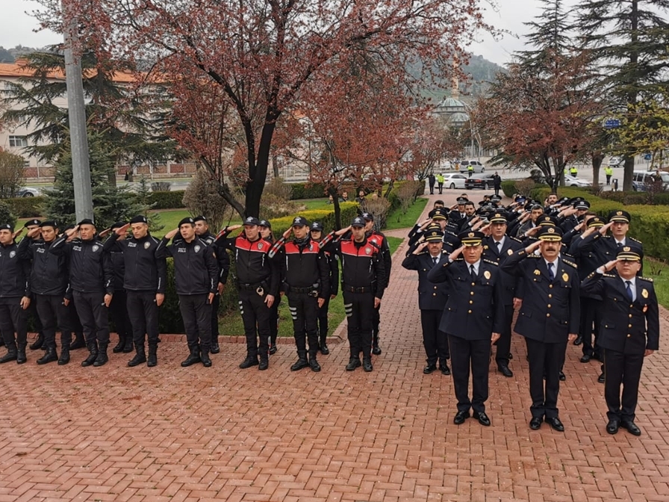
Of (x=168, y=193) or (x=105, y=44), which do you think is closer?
(x=105, y=44)

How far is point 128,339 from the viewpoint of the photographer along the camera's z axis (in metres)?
9.10

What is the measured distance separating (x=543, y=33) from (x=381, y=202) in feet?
66.5

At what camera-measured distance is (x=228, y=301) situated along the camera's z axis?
34.3 feet

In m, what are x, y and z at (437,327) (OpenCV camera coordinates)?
(1.33, 0.98, 7.54)

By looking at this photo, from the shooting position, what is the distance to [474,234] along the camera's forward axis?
6374 mm

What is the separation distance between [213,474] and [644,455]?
151 inches

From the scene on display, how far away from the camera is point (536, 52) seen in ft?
112

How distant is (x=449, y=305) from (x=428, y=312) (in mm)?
1633

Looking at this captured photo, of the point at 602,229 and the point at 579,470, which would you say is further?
the point at 602,229

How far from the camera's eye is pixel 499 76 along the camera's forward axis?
97.7 ft

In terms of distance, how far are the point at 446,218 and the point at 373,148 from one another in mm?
6639

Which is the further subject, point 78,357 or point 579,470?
point 78,357

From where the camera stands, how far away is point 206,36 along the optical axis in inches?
351

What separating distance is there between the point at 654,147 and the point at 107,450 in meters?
11.9

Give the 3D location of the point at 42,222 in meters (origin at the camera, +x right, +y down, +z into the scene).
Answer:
(-4.30, -0.42, 8.88)

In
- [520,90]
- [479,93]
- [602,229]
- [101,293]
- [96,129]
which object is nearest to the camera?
[602,229]

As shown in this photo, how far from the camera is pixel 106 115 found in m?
10.8

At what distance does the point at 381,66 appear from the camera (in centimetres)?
1069

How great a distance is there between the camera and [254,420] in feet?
20.4

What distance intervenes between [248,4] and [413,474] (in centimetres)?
752

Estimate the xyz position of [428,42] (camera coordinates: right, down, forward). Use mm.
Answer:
(1530, -3356, 9498)

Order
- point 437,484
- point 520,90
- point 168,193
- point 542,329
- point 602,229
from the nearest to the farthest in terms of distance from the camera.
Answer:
point 437,484, point 542,329, point 602,229, point 520,90, point 168,193
